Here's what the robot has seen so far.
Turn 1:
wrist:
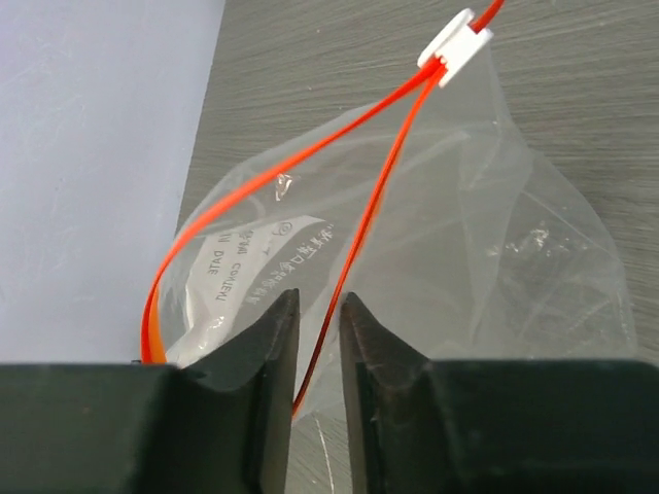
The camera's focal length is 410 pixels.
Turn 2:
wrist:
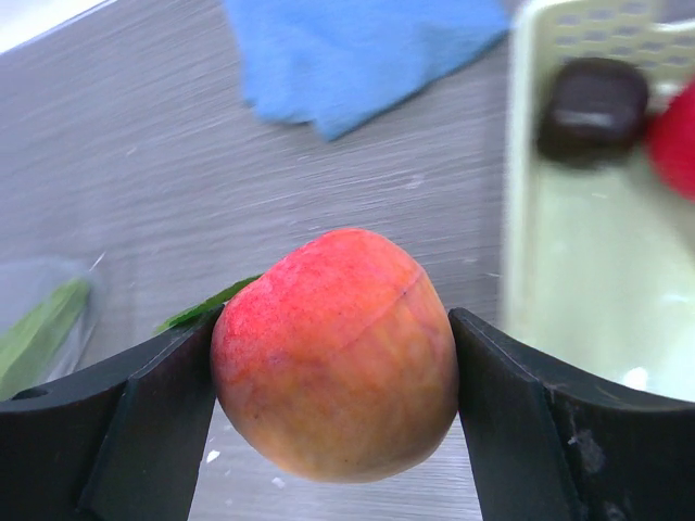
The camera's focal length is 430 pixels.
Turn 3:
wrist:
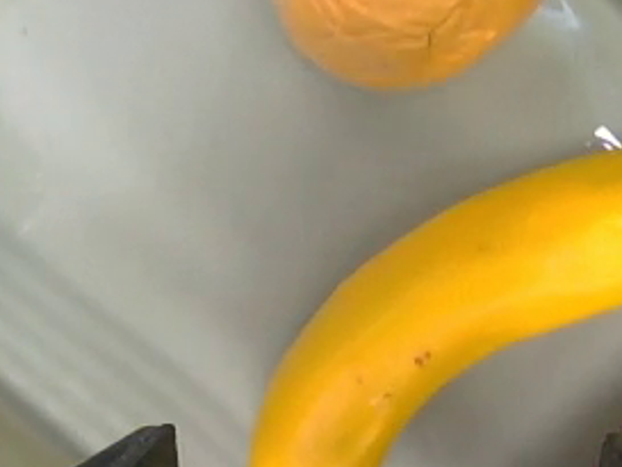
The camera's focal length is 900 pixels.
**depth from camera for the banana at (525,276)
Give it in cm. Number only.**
17.7

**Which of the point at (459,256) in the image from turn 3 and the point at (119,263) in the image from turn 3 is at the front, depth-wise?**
point at (459,256) in the image from turn 3

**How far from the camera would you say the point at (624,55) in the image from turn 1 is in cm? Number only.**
25.6

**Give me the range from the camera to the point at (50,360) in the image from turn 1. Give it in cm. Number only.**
65.4

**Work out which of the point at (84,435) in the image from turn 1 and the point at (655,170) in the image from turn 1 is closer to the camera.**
point at (84,435) in the image from turn 1

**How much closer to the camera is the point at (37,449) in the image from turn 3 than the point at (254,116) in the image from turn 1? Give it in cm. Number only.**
31.5

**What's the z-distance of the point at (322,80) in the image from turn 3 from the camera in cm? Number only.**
22.1

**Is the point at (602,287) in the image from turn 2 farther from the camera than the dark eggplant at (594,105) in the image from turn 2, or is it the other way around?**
point at (602,287) in the image from turn 2

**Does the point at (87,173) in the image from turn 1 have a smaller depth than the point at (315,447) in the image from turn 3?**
No

